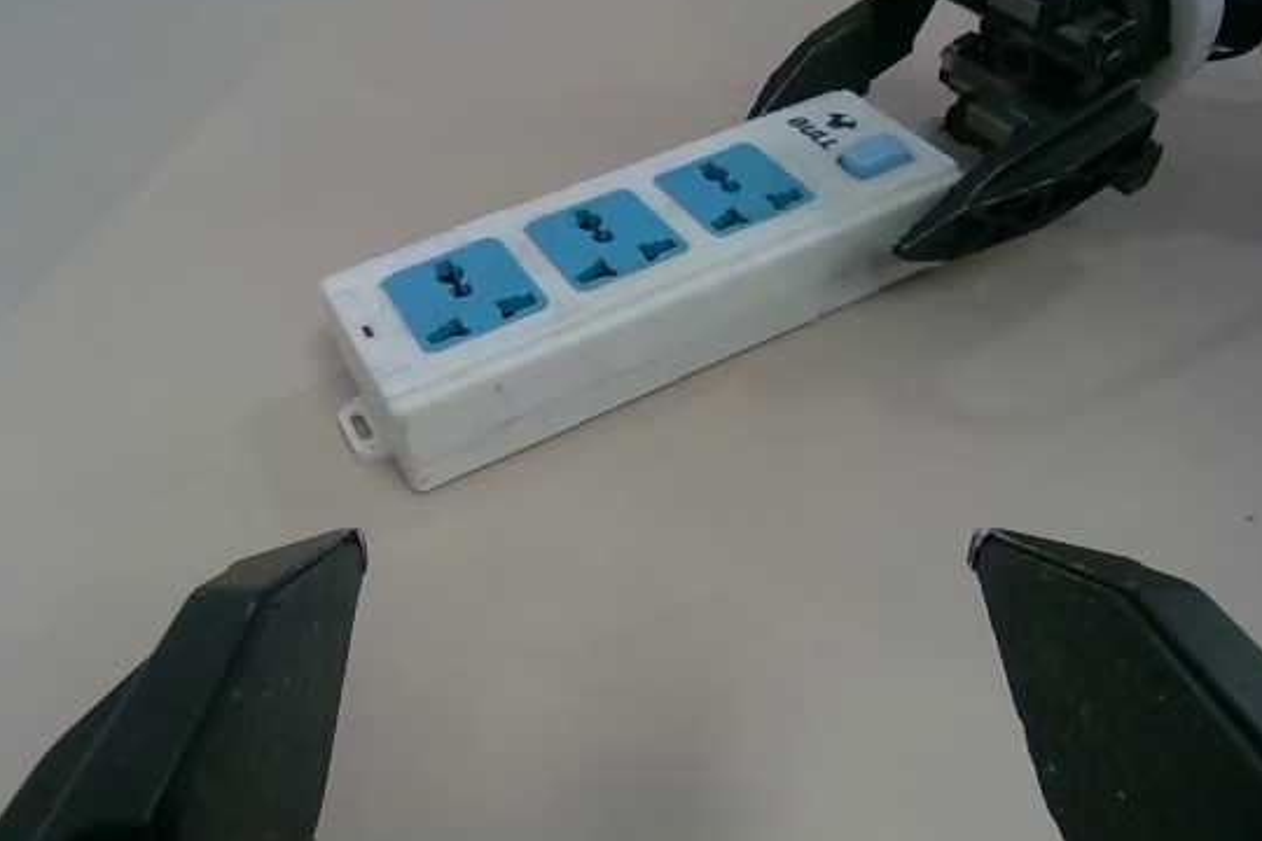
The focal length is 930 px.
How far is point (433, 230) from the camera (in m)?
0.298
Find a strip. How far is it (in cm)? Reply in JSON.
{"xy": [627, 283], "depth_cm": 22.9}
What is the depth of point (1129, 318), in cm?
25.9
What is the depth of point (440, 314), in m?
0.227
